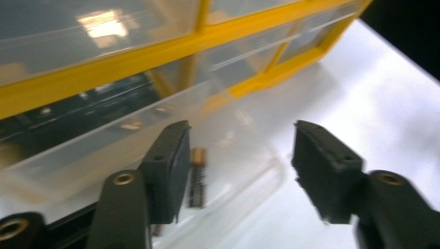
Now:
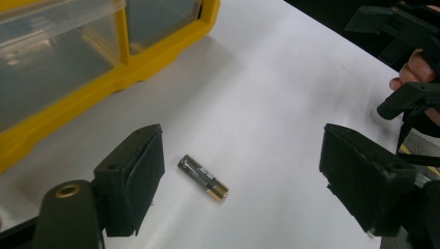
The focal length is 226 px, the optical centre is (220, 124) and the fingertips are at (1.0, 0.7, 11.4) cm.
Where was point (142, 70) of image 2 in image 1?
[275, 79]
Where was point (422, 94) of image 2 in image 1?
out of view
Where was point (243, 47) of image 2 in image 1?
[346, 76]
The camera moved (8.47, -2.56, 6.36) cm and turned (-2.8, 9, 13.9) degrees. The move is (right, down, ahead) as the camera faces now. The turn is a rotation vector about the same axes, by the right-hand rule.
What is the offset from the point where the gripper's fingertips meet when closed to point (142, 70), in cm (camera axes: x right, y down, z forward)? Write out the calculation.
Same point in image 1: (275, 79)
Lens distortion: small
Without the rotation = (275, 79) rotated by (2.8, -9, -13.9) degrees = (226, 61)
Shift in x = 226 - 142 = 84 px
Pixels from centre = 226 - 220 = 6 px
Depth = (focal length × move right - pixels from centre × move ahead) / shift = (226 × 8.47 - 6 × 6.36) / 84 = (1914.22 - 38.16) / 84 = 1876.06 / 84 = 22.3 cm
Right of the camera = (x - centre x) × depth / focal length = (142 - 220) × 22.3 / 226 = -7.7 cm
Down from the camera = (y - centre y) × depth / focal length = (70 - 124) × 22.3 / 226 = -5.3 cm
From the fingertips = (right, down, depth) - fingertips = (-7.7, -5.3, 22.3) - (1.0, 0.7, 11.4) = (-8.7, -6.0, 10.9) cm
Would closing now pinch that exact spot? no
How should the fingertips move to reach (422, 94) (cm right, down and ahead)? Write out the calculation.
Same point in image 1: out of view, so can't triangulate
Depth ≈ 16.9 cm
Right of the camera ≈ 15.3 cm
Down from the camera ≈ -2.3 cm
From the fingertips = (right, down, depth) - fingertips = (15.3, -2.3, 16.9) - (1.0, 0.7, 11.4) = (14.3, -3.0, 5.5) cm
Would closing now pinch that exact spot? no
